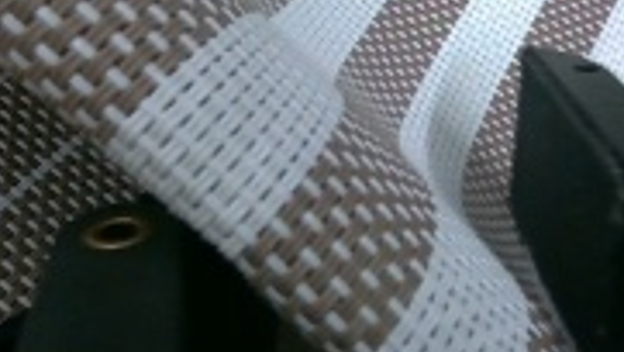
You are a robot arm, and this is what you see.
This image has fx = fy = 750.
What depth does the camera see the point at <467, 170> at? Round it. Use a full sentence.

The distance from the camera to the point at <467, 170> is 12 centimetres.

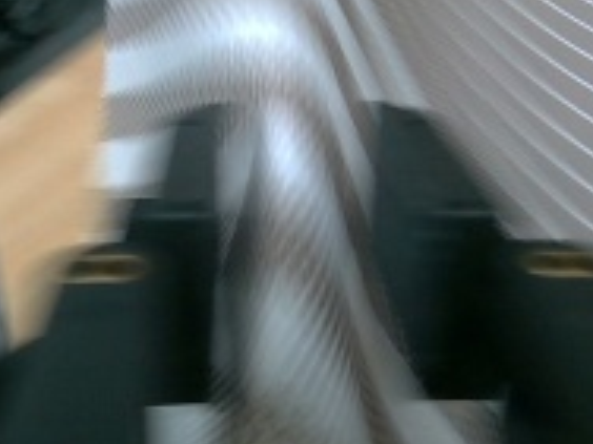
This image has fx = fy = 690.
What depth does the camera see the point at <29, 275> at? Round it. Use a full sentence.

The distance from the camera to the point at <29, 275> is 32 centimetres.

